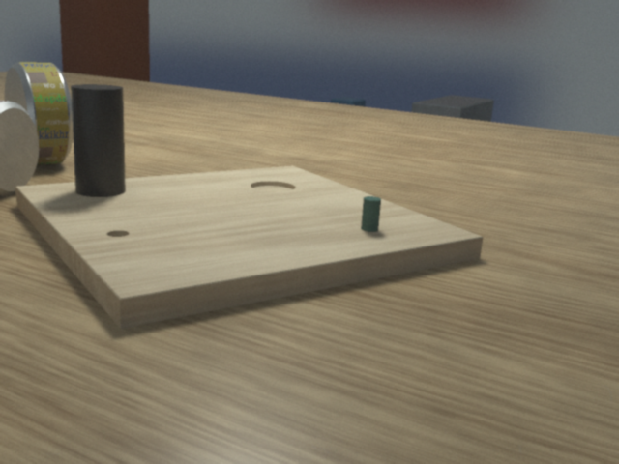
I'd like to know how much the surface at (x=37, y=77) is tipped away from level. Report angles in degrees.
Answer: 39°
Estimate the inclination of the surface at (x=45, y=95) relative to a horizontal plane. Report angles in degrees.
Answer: 62°
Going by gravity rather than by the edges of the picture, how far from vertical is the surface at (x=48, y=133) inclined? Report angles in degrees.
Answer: 14°
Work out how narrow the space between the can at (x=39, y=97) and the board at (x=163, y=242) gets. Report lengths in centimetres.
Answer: 9.3 centimeters
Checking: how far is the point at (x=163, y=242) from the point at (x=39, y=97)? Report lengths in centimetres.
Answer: 24.9 centimeters
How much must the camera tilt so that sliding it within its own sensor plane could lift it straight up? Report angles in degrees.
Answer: 17°
